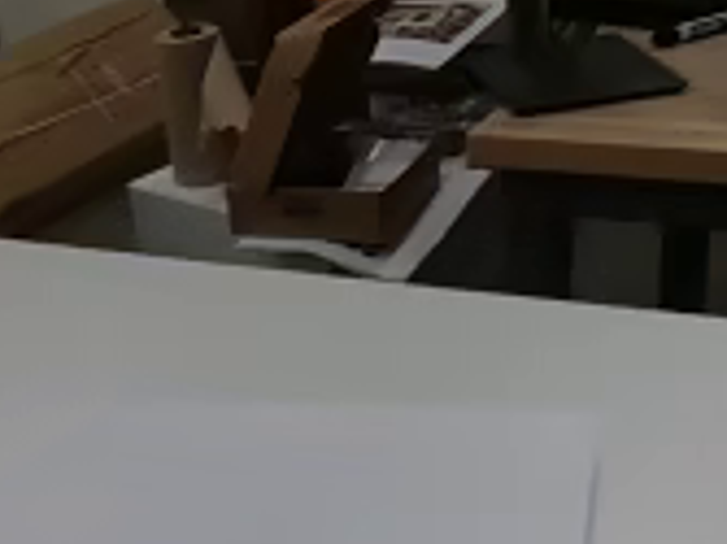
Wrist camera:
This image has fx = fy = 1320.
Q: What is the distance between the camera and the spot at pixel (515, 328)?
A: 63.0 centimeters
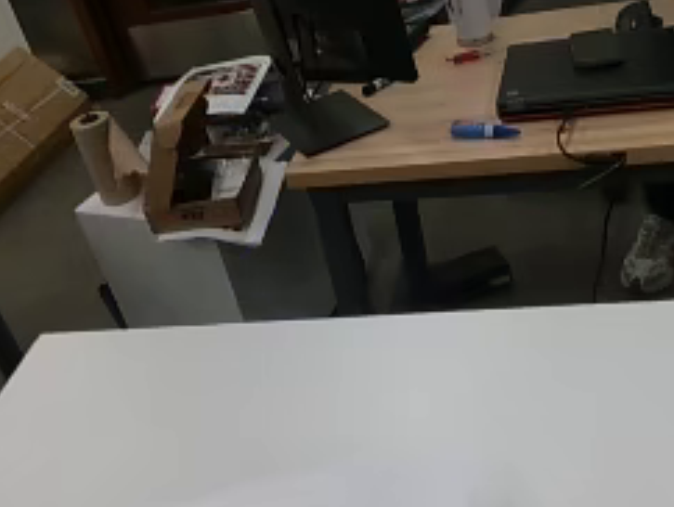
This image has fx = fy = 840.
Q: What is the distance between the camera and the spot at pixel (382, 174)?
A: 134.5 centimeters
